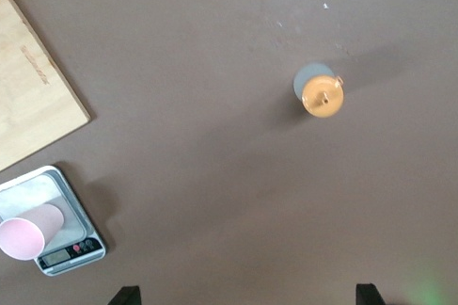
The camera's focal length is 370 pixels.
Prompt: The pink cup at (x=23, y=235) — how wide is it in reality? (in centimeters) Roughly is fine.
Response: ~7 cm

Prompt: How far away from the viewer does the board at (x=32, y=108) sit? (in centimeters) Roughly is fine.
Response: ~64 cm

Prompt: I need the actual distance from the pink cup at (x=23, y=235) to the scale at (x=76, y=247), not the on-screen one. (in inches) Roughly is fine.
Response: ~5 in

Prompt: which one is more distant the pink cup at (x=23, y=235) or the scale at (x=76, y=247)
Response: The scale

